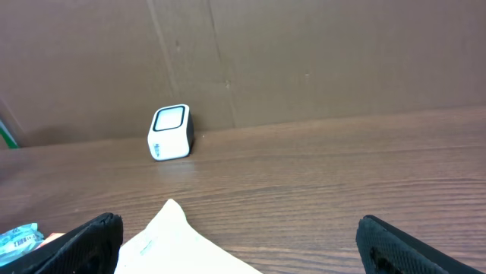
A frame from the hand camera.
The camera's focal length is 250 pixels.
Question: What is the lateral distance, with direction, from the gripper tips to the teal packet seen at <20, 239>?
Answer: Estimate: 32.6 centimeters to the left.

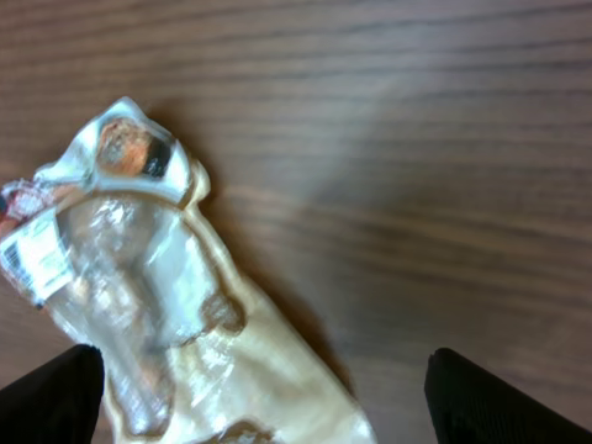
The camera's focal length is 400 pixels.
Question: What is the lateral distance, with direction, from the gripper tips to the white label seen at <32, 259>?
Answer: Estimate: 11.9 centimeters to the left.

